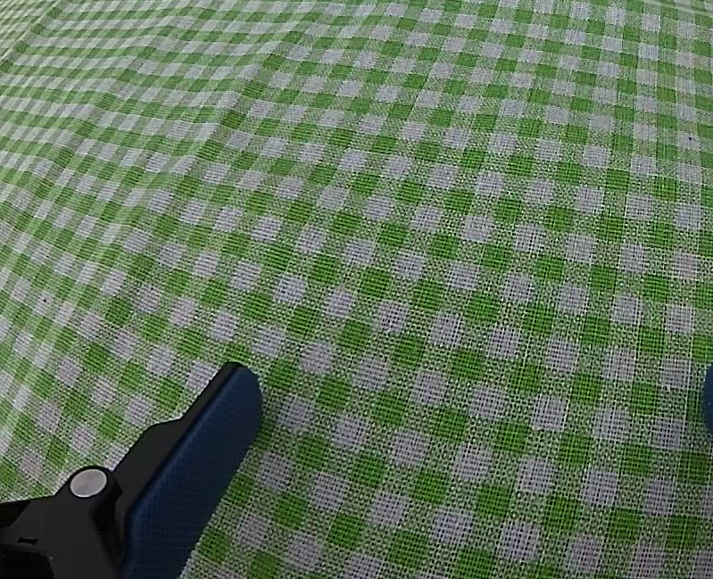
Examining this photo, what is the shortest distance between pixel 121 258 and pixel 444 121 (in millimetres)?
108

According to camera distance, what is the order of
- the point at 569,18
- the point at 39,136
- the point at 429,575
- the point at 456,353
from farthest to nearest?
1. the point at 39,136
2. the point at 569,18
3. the point at 456,353
4. the point at 429,575

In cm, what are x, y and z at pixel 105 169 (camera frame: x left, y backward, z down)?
(9.2, -18.0, -3.9)

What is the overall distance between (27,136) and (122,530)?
0.647 feet

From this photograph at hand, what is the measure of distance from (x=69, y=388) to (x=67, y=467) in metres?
0.022

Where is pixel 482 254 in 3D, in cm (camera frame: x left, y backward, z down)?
(-3.1, -13.5, -0.9)

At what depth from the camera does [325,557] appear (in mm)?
109

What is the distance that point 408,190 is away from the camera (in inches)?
5.86

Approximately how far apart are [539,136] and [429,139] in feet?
0.107

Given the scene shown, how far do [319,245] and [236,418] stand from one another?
0.054m

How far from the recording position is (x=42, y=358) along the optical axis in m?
0.147

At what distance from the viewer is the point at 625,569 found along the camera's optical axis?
93 mm

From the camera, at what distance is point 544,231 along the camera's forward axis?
134 mm

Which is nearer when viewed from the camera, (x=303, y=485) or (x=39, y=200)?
(x=303, y=485)

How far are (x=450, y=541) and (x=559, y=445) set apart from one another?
3.1 cm

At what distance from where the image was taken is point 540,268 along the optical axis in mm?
130

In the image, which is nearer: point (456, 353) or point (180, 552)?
point (180, 552)

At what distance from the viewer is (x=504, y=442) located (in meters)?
0.112

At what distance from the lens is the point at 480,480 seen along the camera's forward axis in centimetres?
11.0

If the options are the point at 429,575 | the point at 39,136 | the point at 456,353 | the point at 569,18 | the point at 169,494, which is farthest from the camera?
the point at 39,136

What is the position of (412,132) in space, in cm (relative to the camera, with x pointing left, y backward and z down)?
(-1.6, -15.9, -4.7)

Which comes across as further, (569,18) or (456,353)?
(569,18)

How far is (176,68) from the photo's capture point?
200mm
